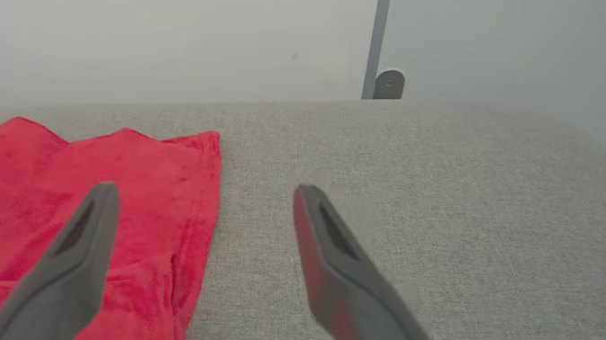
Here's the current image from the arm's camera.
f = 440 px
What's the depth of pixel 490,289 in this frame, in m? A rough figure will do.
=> I'd say 0.30 m.
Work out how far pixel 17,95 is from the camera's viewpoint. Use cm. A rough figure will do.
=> It's roughly 58 cm from the lens.
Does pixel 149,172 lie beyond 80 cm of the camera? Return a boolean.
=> false
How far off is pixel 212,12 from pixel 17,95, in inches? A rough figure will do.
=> roughly 13 in
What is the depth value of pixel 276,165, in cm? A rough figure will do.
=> Pixel 276,165 sits about 36 cm away.
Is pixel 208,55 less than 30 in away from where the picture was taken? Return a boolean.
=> true
